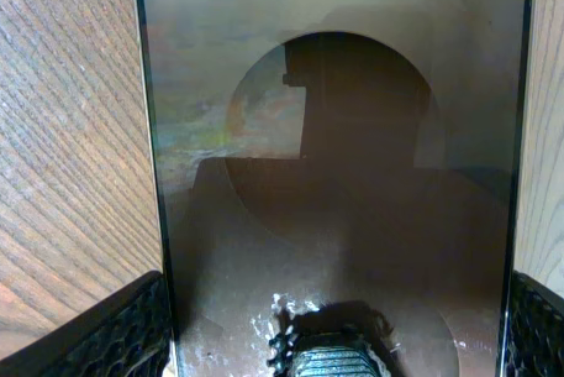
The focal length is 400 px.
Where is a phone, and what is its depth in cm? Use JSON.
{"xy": [336, 42], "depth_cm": 7.9}
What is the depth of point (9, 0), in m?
0.141
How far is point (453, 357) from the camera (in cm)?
9.3
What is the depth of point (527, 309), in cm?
8.7
